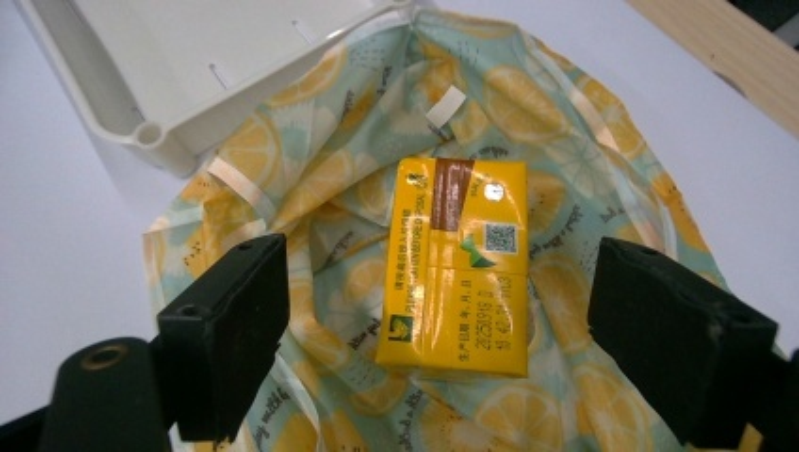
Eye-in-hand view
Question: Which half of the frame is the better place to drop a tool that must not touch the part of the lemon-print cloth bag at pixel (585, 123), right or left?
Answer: left

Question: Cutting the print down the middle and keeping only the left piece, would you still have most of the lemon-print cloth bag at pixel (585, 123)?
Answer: no

